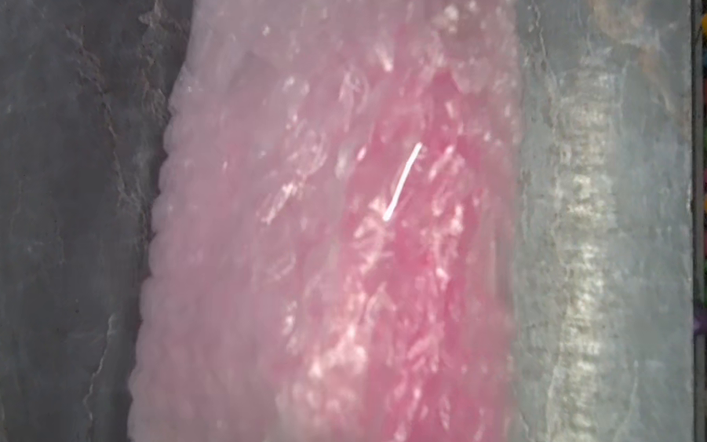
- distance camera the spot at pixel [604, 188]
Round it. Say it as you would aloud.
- Nineteen centimetres
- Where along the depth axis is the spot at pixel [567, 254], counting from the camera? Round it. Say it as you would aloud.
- Eighteen centimetres
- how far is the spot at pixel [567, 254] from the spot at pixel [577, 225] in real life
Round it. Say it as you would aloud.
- One centimetre
